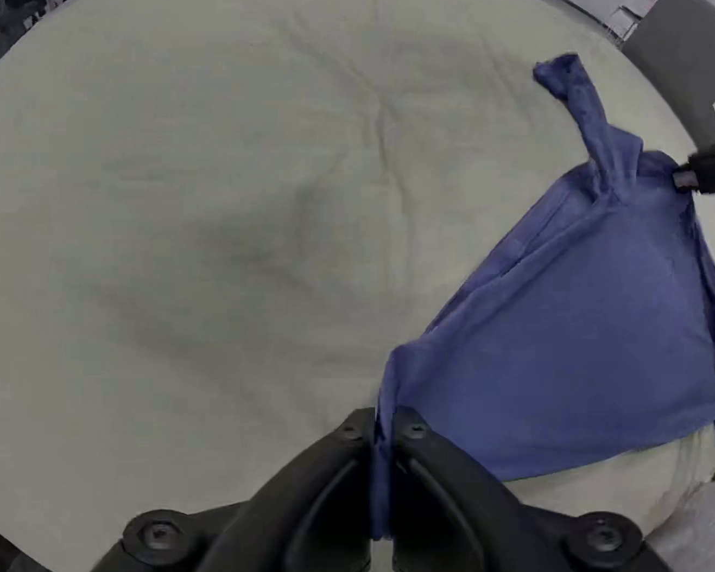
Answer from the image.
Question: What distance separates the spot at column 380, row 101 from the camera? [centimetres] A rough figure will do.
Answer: That's 24 centimetres.

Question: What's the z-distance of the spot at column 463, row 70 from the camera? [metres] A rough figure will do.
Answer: Approximately 0.29 metres.

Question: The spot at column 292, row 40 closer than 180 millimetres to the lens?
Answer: no

